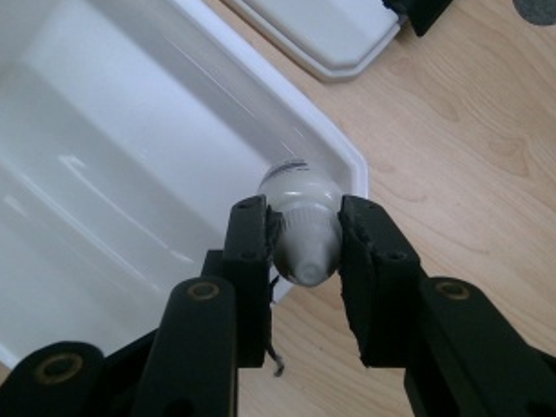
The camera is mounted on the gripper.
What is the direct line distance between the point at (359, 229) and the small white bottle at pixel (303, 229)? 0.6in
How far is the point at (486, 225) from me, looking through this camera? 11.7in
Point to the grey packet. I'd need a view that shows the grey packet, and this one doesn't.
